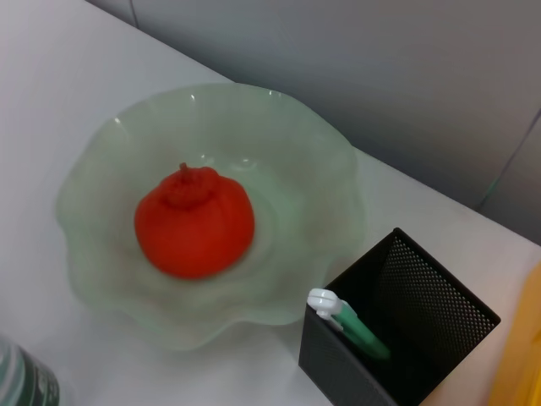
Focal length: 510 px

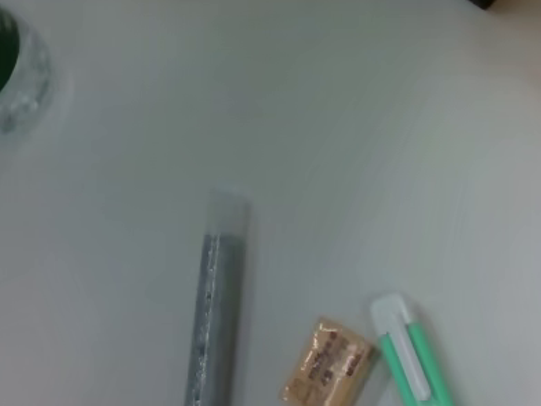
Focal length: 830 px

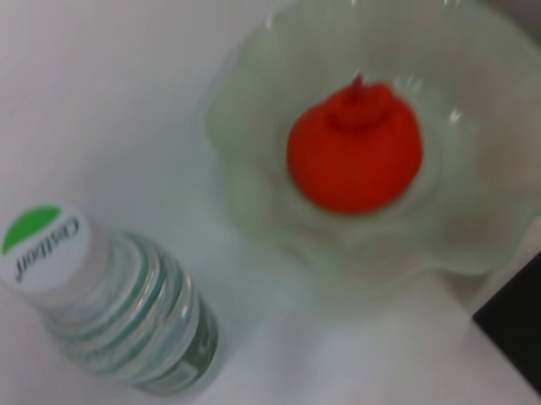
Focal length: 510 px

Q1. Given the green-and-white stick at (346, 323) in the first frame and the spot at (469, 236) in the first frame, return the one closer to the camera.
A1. green-and-white stick at (346, 323) in the first frame

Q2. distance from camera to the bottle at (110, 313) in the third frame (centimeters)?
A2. 19.2

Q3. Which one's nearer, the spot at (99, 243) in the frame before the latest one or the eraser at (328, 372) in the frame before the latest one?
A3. eraser at (328, 372) in the frame before the latest one

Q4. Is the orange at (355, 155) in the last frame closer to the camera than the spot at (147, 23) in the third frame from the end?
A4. Yep.

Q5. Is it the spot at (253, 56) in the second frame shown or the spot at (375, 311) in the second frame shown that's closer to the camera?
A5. spot at (375, 311) in the second frame shown

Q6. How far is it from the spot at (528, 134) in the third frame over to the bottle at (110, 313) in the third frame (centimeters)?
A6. 26.7

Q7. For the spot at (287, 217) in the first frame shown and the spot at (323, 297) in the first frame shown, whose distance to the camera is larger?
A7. spot at (287, 217) in the first frame shown

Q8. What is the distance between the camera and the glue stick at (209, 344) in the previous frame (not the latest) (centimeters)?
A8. 30.9

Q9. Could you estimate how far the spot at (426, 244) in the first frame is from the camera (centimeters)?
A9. 40.7

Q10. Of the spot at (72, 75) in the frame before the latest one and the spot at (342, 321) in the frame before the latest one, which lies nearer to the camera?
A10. spot at (342, 321) in the frame before the latest one

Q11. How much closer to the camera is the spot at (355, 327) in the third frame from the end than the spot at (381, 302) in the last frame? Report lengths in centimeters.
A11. 4.6

